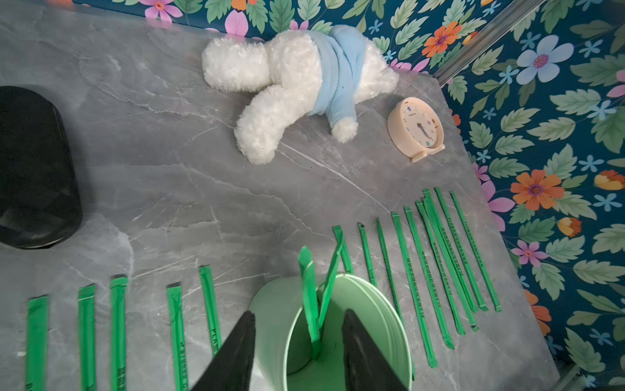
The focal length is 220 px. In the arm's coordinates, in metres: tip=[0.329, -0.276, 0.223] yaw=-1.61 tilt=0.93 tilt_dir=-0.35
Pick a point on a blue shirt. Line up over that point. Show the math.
Blue shirt: at (333, 73)
Going straight down, the gripper lands at: (239, 304)
Error right in the picture ≈ 0.089 m
Error up in the picture ≈ 0.288 m
Picture right, in the arm's axes = (cos(yaw), sin(yaw)) = (cos(-1.61), sin(-1.61)) = (-0.039, -0.999)
Picture up, in the arm's axes = (-sin(yaw), cos(yaw)) = (0.999, -0.039)
Move = error right * picture right + error up * picture up = 0.089 * (-0.039, -0.999) + 0.288 * (0.999, -0.039) = (0.284, -0.100) m
Target = tip + move = (0.329, -0.276) + (0.284, -0.100) = (0.613, -0.376) m
Distance to move = sqrt(0.284^2 + (-0.100)^2) = 0.301 m
Lined up before moving (within 0.02 m)? 0.301 >= 0.02, so no
